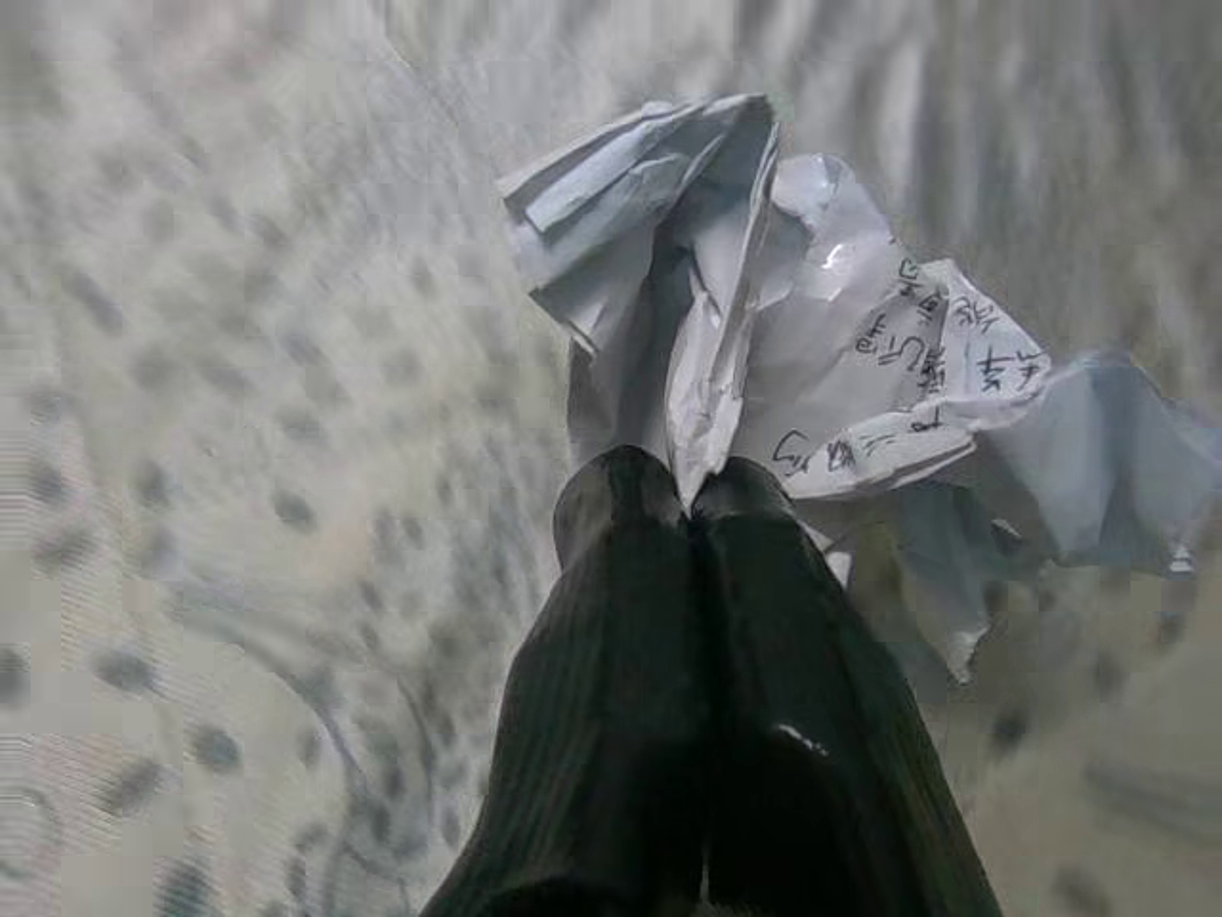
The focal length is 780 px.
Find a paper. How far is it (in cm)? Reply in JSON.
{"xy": [745, 306], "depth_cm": 10.7}
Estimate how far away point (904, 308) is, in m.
0.123
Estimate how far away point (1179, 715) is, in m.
0.116
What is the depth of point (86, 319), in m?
0.123
